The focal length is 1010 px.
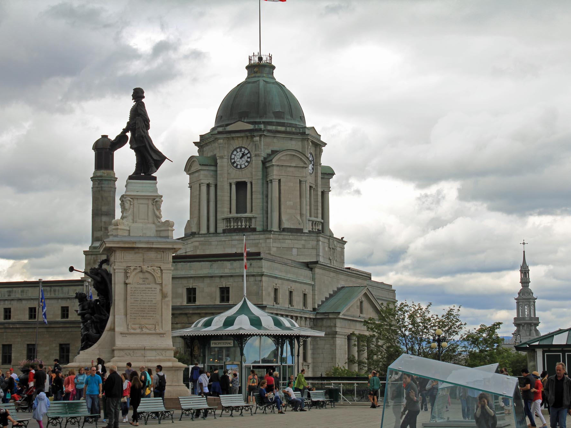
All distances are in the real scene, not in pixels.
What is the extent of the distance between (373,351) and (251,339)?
61.3 ft

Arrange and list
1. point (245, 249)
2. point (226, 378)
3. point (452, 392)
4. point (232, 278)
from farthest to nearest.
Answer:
point (232, 278)
point (245, 249)
point (226, 378)
point (452, 392)

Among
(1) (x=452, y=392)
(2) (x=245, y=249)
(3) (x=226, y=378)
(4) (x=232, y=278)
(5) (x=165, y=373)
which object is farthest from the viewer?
(4) (x=232, y=278)

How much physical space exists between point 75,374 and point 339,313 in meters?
49.2

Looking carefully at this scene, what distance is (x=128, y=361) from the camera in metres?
31.4

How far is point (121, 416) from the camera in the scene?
30267 mm

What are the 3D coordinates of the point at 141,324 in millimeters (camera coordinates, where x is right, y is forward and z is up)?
(-4562, 31928, -3495)

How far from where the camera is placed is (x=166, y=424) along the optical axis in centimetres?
2766

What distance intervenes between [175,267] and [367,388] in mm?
32891

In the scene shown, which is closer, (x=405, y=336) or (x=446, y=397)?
(x=446, y=397)

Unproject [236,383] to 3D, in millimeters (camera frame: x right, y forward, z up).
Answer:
(-1920, 39478, -6638)

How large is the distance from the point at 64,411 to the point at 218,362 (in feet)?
119

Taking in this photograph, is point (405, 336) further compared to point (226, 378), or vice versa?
point (405, 336)

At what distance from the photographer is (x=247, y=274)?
242ft

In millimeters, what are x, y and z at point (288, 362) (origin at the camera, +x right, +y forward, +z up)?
(149, 52225, -7697)

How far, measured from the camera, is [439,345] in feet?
169

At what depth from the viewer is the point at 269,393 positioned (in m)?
36.4

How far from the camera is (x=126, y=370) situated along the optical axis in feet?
93.4

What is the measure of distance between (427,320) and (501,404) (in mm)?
48323

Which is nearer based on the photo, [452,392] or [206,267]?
[452,392]

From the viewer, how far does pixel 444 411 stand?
17.6m

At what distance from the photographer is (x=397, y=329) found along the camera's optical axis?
225ft

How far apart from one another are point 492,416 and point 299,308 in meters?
62.8
